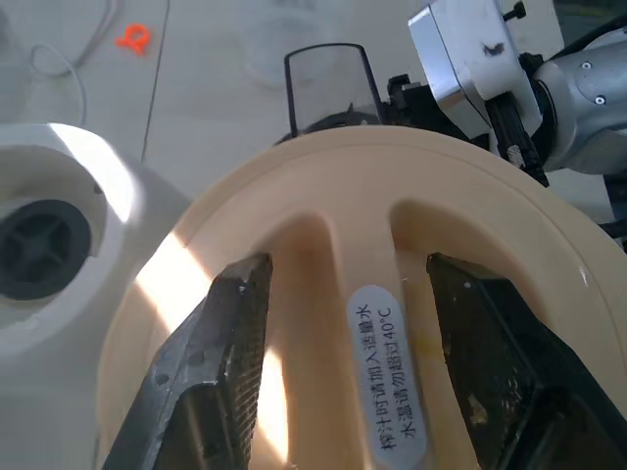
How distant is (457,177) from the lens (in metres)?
0.110

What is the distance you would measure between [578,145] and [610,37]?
0.212ft

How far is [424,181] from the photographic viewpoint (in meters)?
0.109

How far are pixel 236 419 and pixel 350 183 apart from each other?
0.068 m

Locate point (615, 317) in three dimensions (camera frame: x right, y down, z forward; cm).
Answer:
(7.5, 2.0, 9.4)

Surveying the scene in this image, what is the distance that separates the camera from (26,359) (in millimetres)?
139

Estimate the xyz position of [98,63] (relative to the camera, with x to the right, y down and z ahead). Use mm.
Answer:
(-215, -174, 386)

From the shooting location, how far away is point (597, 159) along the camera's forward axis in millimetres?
200

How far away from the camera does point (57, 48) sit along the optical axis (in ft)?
1.286

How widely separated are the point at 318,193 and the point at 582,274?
7.2 cm

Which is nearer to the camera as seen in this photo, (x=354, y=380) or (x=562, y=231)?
(x=354, y=380)

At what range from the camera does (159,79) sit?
1.233 ft

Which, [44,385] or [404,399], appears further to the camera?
[44,385]

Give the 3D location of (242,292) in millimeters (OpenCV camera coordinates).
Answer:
(-14, 12, 80)

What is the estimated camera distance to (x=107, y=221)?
0.504 ft

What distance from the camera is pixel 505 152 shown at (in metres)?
0.143

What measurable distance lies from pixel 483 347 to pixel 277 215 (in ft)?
0.203

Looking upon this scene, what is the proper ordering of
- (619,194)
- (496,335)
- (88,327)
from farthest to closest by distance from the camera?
(619,194)
(88,327)
(496,335)

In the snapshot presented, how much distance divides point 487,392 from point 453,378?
0.059 ft

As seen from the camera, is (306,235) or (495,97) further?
(495,97)

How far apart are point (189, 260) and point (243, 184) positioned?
0.027 m

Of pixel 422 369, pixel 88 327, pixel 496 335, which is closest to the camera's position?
pixel 496 335

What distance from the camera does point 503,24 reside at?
0.135 m
